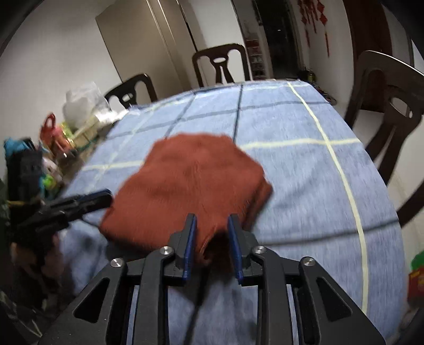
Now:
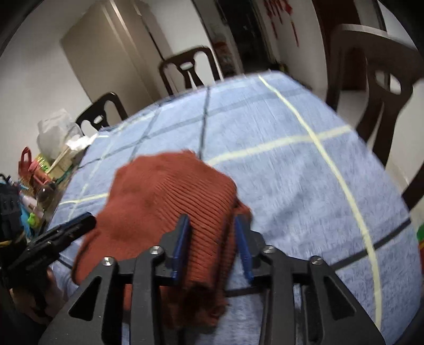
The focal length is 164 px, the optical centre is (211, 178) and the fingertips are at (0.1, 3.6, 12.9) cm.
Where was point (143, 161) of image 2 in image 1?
[184, 137]
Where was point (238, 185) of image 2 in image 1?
[264, 168]
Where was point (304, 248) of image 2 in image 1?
[309, 218]
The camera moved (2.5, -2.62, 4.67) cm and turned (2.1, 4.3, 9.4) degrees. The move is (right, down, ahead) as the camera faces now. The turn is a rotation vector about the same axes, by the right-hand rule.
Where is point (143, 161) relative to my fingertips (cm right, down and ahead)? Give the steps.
Match in image 1: (184, 137)
Lens distortion: too large to triangulate
Estimated depth ≈ 22.7 cm
Right of the camera ≈ -10.0 cm
Down from the camera ≈ -2.6 cm
From the fingertips = (right, down, depth) − fingertips = (-10.0, -2.6, 22.7) − (0.1, 3.6, 12.9) = (-10.1, -6.2, 9.8) cm
If I closed now, would that point be between the fingertips? no
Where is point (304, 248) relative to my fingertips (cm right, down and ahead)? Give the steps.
Match in image 1: (309, 218)
Lens distortion: too large to triangulate
Estimated depth ≈ 11.3 cm
Right of the camera ≈ 7.9 cm
Down from the camera ≈ 5.9 cm
From the fingertips = (right, down, depth) − fingertips = (7.9, 5.9, 11.3) − (0.1, 3.6, 12.9) = (7.8, 2.3, -1.6) cm
If I closed now, would that point be between the fingertips? no
